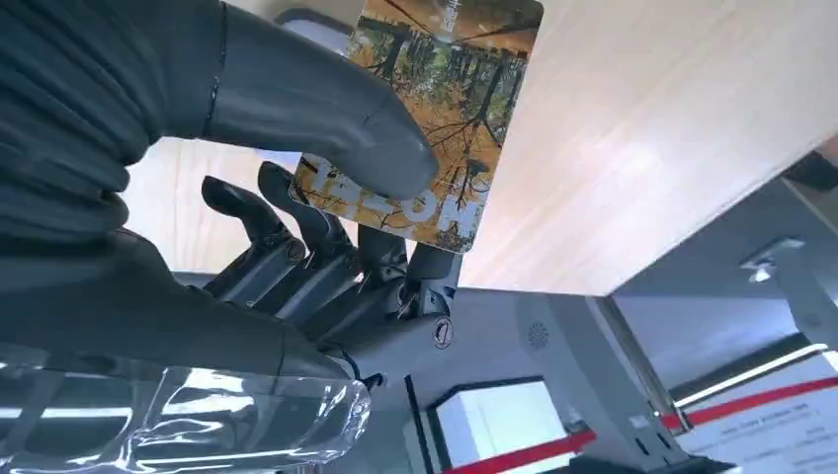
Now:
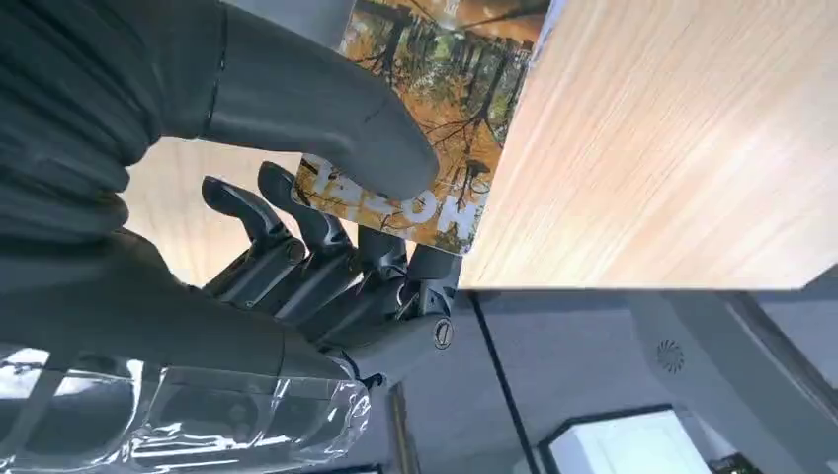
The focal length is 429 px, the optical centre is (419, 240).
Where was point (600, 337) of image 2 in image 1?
[489, 316]
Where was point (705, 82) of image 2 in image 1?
[537, 179]
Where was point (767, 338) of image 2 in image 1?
[615, 325]
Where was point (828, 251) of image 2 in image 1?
[621, 274]
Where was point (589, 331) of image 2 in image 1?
[481, 310]
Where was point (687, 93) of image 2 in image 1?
[527, 184]
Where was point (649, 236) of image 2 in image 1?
[506, 259]
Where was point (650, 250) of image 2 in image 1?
[506, 267]
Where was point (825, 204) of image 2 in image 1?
[615, 247]
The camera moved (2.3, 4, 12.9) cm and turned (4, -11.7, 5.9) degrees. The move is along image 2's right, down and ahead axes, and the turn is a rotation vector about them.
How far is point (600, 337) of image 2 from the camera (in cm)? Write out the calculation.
Same point in image 1: (489, 316)
Lens distortion: small
Corrected for the turn = (489, 316) rotated by (-4, 11.7, -5.9) degrees = (595, 340)
Shift in x = 595 − 600 = -5 px, too small to triangulate
Depth ≈ 219.1 cm
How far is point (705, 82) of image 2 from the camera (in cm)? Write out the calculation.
Same point in image 1: (537, 179)
Lens distortion: small
Corrected for the turn = (537, 179) rotated by (-4, 11.7, -5.9) degrees = (631, 188)
Shift in y = 188 − 82 = 106 px
Pixels from centre = 188 − 240 = -52 px
Depth = (focal length × move down − pixels from centre × move ahead) ÷ shift = (429 × 4 − (-52) × 12.9) ÷ 106 = (1716 − (-670.8)) ÷ 106 = 2386.8 ÷ 106 = 22.5 cm
